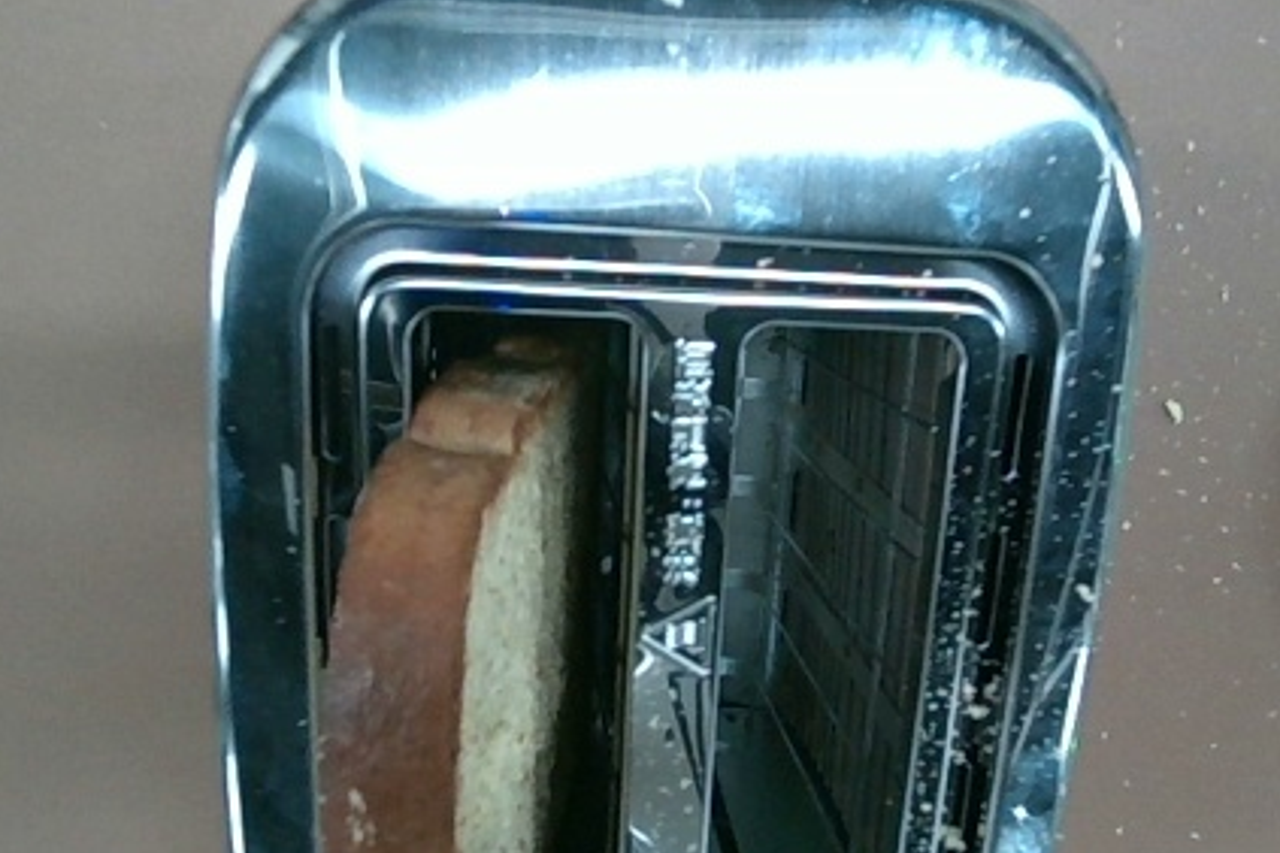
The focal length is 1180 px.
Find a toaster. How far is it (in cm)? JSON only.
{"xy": [815, 192], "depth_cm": 17.5}
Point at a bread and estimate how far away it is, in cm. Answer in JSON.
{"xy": [446, 685], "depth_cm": 15.0}
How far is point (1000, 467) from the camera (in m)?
0.192
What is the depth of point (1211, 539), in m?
0.402
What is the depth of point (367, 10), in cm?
16.4
